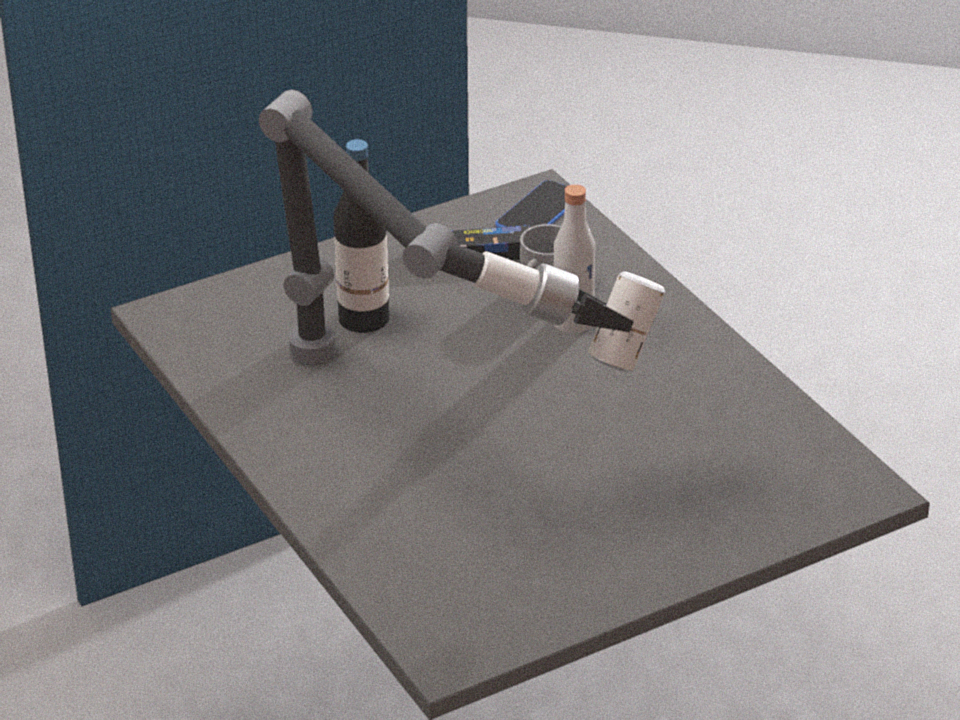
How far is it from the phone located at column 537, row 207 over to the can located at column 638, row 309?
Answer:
2.2 feet
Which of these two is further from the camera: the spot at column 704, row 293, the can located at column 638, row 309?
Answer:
The spot at column 704, row 293
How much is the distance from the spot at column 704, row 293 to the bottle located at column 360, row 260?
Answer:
5.6 feet
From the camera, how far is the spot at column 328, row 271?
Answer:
12.1 feet
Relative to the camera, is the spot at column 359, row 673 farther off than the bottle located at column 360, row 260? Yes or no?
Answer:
Yes
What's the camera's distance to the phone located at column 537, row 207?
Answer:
13.3 feet
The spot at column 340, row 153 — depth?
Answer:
11.3 feet
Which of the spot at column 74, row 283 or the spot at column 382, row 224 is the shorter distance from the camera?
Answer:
The spot at column 382, row 224
